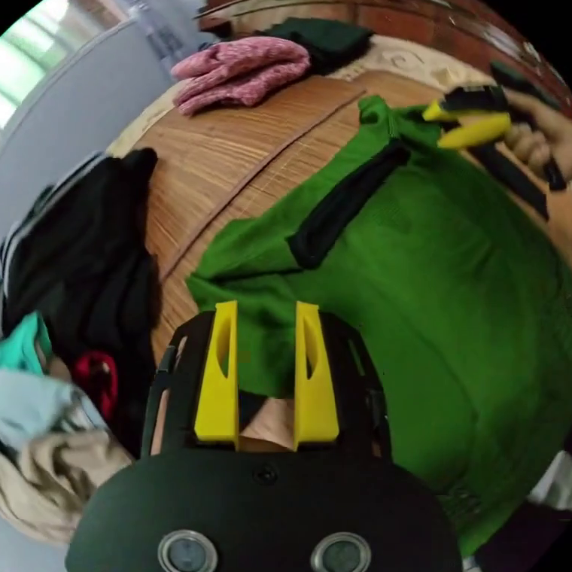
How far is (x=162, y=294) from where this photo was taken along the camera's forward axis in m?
0.30

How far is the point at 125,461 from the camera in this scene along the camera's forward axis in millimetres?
139

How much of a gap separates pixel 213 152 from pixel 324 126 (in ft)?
0.72

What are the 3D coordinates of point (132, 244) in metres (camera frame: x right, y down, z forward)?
(-0.261, -0.078, 0.301)

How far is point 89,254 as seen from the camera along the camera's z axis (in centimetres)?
23.9

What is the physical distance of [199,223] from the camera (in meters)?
0.32

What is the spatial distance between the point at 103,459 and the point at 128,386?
106 mm

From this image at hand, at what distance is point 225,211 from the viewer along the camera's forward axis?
1.025 ft

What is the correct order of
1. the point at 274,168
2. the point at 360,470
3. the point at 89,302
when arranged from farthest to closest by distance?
1. the point at 274,168
2. the point at 89,302
3. the point at 360,470

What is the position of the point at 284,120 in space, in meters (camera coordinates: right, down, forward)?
(0.006, -0.339, 0.361)

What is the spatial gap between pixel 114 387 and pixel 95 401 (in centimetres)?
3.2

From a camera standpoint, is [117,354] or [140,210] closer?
[117,354]

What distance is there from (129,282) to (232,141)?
33.3 centimetres

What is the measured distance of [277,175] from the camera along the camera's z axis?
1.029ft

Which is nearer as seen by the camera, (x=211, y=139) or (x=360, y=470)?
(x=360, y=470)

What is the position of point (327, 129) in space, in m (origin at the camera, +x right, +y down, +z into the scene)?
(0.082, -0.289, 0.331)

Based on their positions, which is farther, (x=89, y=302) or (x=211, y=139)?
(x=211, y=139)

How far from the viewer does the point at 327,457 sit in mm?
45

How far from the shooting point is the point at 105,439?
14.3cm

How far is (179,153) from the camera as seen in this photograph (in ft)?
1.32

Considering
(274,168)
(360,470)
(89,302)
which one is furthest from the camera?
(274,168)

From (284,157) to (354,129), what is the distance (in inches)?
5.85

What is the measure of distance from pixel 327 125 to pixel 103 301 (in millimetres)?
480
